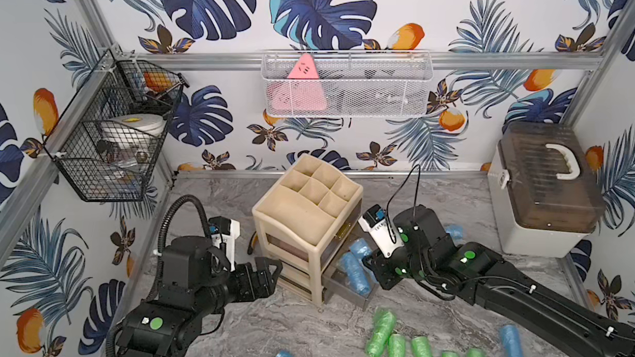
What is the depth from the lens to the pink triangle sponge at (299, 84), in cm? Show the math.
Physical span ≈ 12.2 cm
Edge pixels: (299, 58), (299, 111)
Span in pixels = 111 − 58 = 53 px
Focal length ≈ 390 px
Depth = focal length × physical span / span in pixels = 390 × 12.2 / 53 = 89.8 cm
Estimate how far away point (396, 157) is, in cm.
125.2
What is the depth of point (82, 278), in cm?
85.7
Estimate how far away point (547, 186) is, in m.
1.01
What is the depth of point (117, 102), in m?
0.99
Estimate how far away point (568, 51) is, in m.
0.95
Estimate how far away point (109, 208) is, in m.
0.97
